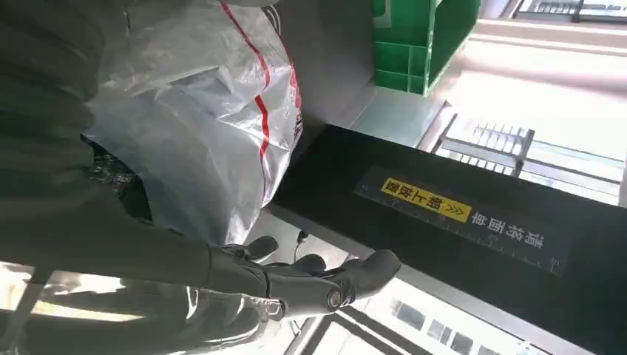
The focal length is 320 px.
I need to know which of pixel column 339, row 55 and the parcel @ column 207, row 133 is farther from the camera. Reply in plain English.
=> Looks like pixel column 339, row 55.
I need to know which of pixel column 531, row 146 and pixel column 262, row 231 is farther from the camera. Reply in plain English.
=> Looks like pixel column 531, row 146.
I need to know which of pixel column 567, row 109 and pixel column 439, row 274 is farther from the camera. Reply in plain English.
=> Looks like pixel column 567, row 109.
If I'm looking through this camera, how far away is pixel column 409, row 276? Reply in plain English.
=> Depth: 282mm.
